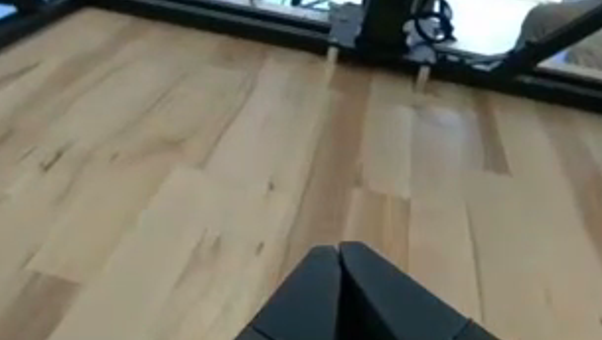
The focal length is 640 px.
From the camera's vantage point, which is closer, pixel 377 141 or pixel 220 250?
pixel 220 250

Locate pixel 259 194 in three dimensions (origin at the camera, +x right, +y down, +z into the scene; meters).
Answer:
(-0.030, 0.017, 0.455)

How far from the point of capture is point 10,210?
386 millimetres

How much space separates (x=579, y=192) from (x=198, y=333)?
0.37 meters

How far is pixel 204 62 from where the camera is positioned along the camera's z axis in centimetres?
66.8

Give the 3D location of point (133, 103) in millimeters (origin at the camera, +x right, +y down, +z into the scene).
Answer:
(-146, -57, 549)

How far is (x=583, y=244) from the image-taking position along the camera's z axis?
473 millimetres

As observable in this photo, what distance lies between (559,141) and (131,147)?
0.42 metres

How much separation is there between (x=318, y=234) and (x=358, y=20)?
17.66 inches

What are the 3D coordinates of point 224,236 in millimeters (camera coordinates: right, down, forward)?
(-49, 42, 404)

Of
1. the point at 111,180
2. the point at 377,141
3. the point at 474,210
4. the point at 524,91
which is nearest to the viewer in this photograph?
the point at 111,180

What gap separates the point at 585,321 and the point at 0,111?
444 millimetres

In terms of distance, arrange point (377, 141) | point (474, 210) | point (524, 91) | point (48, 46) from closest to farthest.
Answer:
point (474, 210), point (377, 141), point (48, 46), point (524, 91)

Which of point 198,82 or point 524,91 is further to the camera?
point 524,91

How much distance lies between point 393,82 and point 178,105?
0.871ft

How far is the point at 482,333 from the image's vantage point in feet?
0.24

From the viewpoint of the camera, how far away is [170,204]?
0.42 meters

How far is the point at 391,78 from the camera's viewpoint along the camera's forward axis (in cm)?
72.4

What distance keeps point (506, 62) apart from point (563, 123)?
109 mm

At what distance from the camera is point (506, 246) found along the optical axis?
45.2 cm

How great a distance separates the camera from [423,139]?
1.937 ft

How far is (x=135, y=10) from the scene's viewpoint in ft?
2.55

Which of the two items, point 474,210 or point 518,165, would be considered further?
point 518,165
